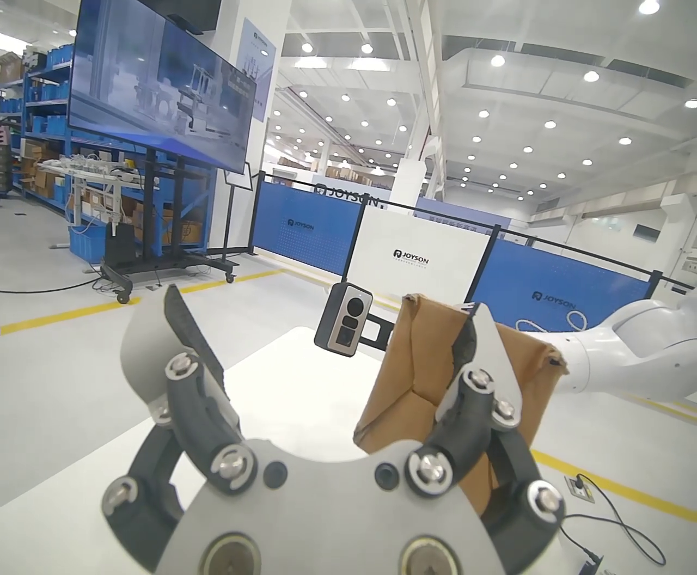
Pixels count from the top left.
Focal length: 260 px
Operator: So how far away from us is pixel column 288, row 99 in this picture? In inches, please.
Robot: 191.1 in
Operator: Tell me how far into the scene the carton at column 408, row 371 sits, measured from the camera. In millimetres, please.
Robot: 154 mm
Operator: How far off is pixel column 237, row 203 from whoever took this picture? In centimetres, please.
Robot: 324.2 cm
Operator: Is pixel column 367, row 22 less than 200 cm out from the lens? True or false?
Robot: false
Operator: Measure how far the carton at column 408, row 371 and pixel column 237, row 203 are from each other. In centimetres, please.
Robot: 352.6 cm
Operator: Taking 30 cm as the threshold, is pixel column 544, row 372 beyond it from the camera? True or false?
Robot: false
